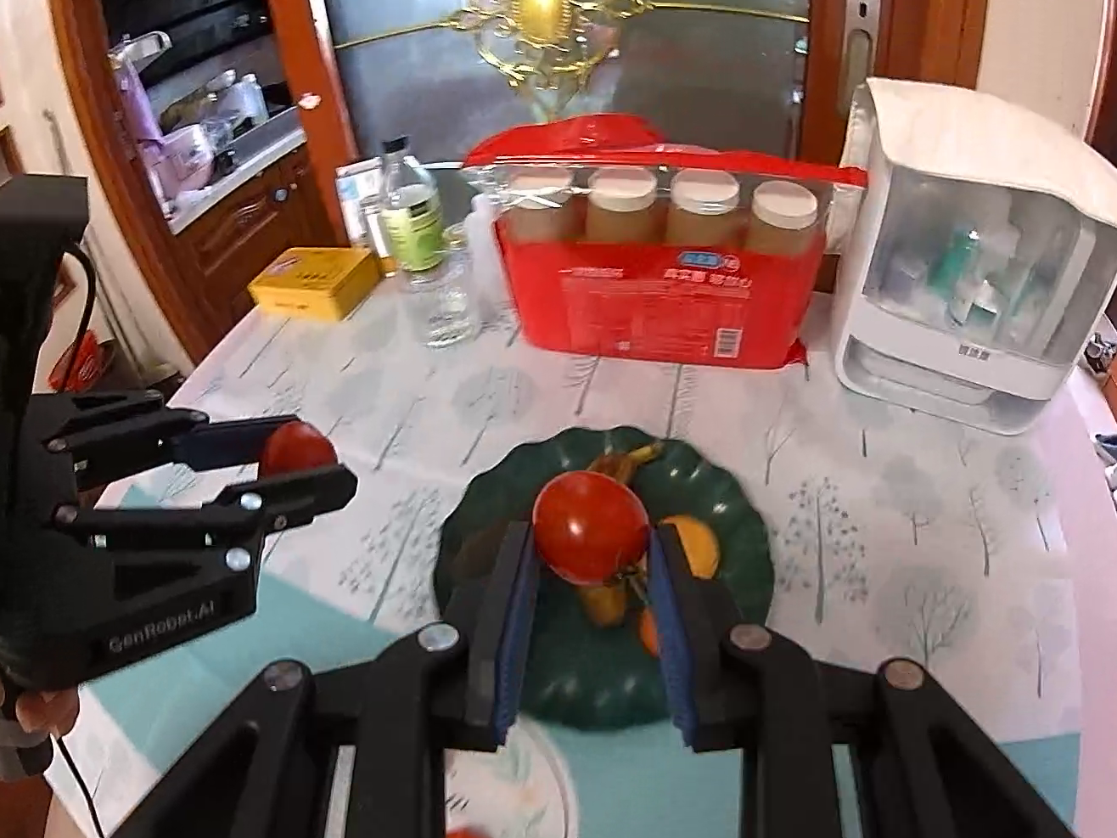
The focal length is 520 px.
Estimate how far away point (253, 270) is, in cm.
134.4
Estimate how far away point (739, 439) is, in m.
0.447
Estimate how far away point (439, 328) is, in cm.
54.9
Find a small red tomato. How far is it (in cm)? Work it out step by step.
Pixel: (591, 529)
Endpoints: (558, 476), (617, 572)
Span in the image = √((617 − 558)² + (572 − 476)²) = 113 px
Actual span ≈ 2.6 cm
Distance = focal length × actual span ÷ span in the image = 520 × 2.6 ÷ 113 = 12.0 cm
